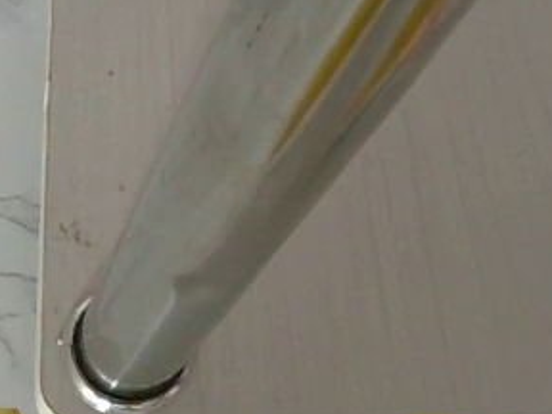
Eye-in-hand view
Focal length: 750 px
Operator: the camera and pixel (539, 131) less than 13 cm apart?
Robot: No
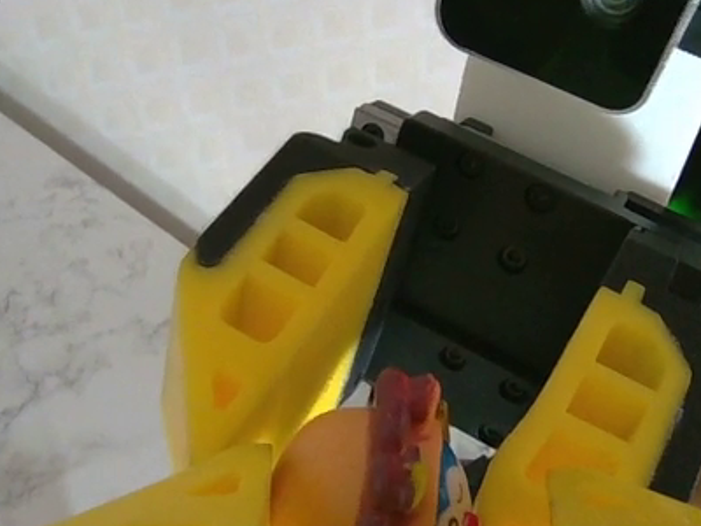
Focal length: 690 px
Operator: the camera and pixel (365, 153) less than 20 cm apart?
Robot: Yes
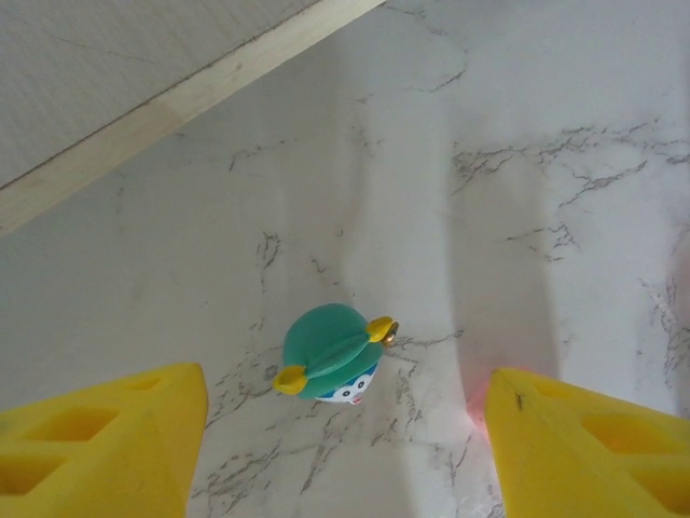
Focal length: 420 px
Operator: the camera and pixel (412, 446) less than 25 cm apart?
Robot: Yes
